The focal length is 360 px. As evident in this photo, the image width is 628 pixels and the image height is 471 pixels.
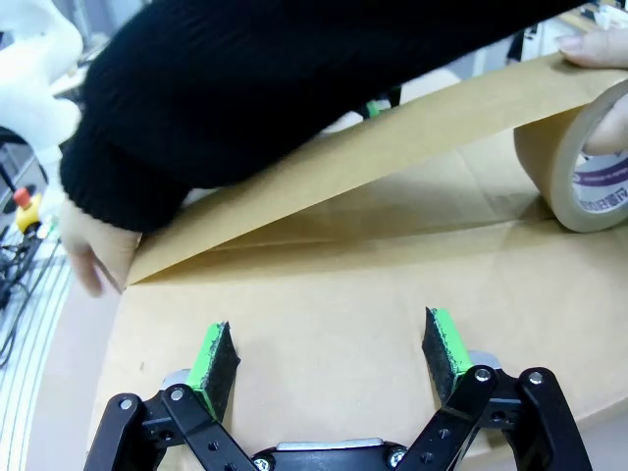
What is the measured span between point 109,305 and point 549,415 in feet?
1.18

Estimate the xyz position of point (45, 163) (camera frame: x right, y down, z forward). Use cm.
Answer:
(-46.8, -14.3, 48.8)

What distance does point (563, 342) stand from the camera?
126 millimetres

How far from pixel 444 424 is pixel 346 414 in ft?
0.18

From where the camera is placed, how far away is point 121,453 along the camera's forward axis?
0.238ft

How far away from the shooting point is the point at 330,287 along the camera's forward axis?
0.17m

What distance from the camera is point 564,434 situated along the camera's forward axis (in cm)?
6.4

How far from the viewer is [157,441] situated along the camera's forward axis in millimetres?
90

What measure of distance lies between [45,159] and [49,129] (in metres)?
0.07

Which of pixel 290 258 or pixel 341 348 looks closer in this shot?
pixel 341 348

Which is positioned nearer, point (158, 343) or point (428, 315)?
point (428, 315)

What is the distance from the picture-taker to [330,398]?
0.419 ft

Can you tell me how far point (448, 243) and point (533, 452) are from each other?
127mm

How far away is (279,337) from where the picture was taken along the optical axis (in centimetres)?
15.0

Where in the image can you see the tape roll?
(580,167)

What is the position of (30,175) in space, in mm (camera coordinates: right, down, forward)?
(-2366, -589, 2281)

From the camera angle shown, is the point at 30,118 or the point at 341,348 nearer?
the point at 341,348

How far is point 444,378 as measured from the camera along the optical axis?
10.7 cm
